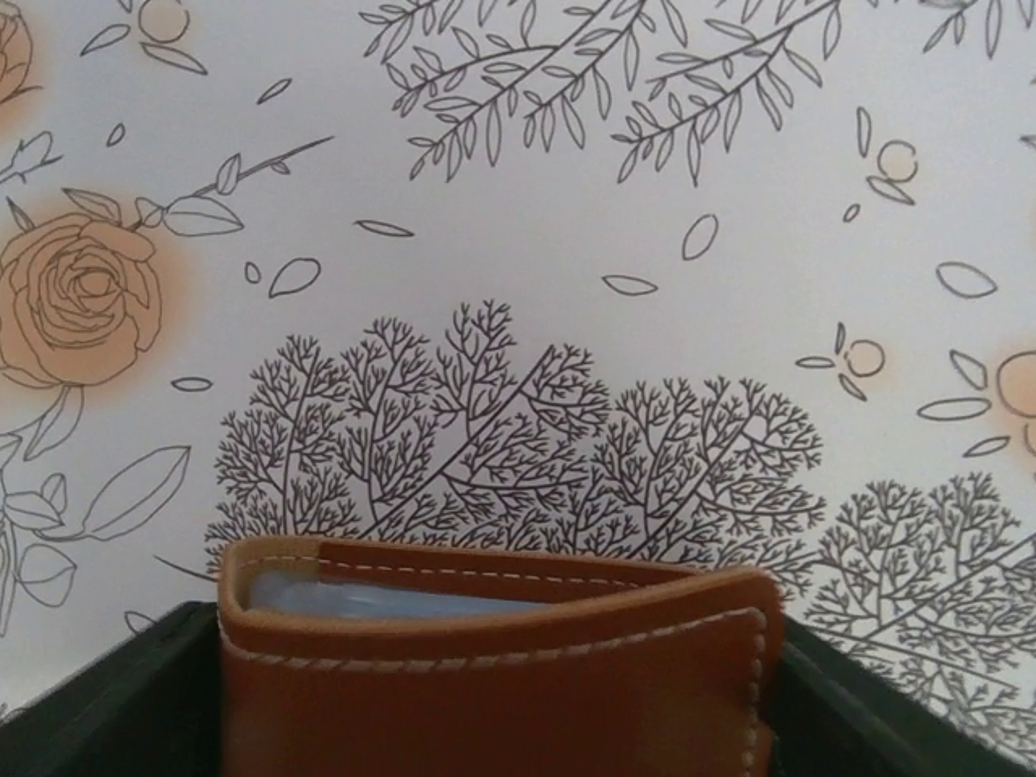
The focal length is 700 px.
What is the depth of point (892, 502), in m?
0.100
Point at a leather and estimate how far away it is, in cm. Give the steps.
Location: (607, 683)
Edge pixels: (222, 657), (777, 657)
Span in the image = 777 − 222 = 555 px
True span ≈ 5.8 cm
Depth = focal length × true span ÷ span in the image = 700 × 5.8 ÷ 555 = 7.3 cm
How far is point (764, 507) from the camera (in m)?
0.101
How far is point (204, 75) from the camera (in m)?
0.104
